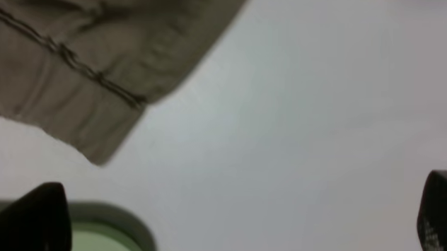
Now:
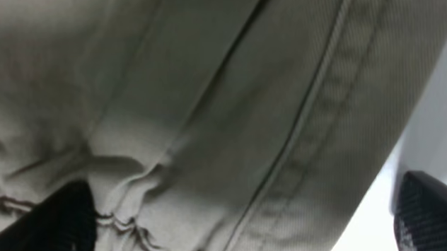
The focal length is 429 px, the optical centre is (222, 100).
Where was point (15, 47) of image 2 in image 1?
out of view
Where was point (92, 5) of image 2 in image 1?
out of view
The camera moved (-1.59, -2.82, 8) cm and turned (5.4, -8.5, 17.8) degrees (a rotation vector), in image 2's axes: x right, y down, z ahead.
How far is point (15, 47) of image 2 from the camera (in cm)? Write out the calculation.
Same point in image 1: out of view, so can't triangulate
Estimated depth ≈ 10.9 cm
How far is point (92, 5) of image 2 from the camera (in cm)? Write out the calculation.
Same point in image 1: out of view, so can't triangulate
Estimated depth ≈ 10.4 cm
